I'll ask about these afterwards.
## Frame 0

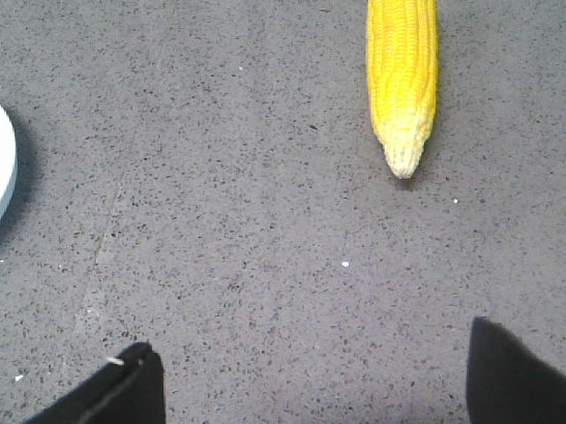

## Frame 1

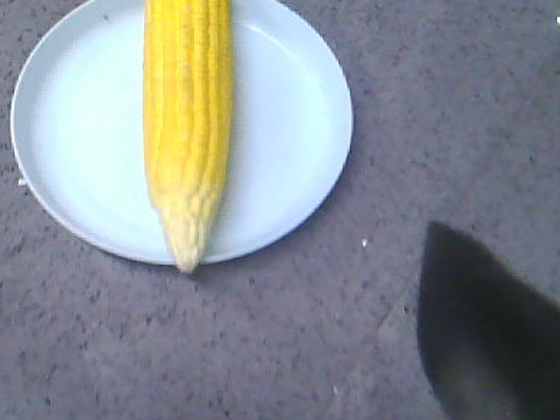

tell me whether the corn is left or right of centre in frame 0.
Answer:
Right.
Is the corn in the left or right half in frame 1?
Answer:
Left.
